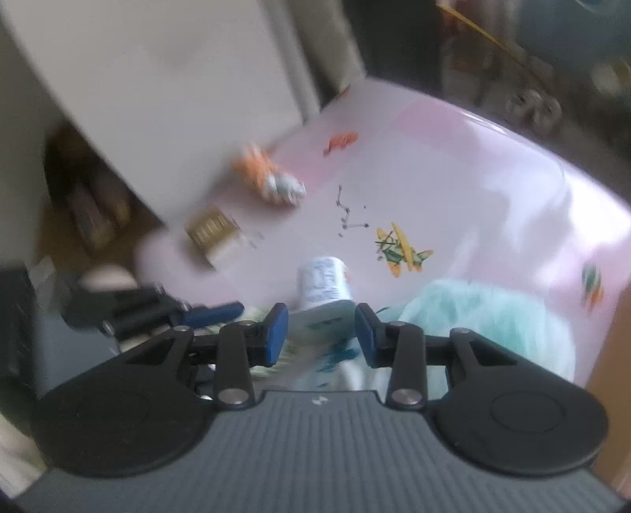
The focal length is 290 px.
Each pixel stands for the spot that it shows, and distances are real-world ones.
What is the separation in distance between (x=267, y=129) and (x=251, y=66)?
0.112 metres

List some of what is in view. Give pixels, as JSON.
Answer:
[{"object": "blue cloth", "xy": [489, 324]}, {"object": "cup", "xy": [325, 284]}]

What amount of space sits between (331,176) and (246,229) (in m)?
0.134

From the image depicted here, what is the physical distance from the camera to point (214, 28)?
10.93 inches

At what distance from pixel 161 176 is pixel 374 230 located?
30.2 cm

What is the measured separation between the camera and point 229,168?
0.432 metres

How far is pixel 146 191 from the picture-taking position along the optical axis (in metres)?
0.356

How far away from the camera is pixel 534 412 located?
4.6 cm

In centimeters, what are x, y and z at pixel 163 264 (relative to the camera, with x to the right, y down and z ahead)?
(-23.3, 0.7, 38.3)

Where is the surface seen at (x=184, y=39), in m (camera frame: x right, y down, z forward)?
(-0.176, -0.280, 0.263)

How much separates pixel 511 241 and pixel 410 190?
5.39 inches

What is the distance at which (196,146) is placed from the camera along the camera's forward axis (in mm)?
373

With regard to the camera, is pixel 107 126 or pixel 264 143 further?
pixel 264 143

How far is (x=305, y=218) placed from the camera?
361mm

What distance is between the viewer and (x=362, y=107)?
45.6 centimetres

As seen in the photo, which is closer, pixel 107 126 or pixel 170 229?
pixel 107 126

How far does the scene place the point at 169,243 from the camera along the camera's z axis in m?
0.401
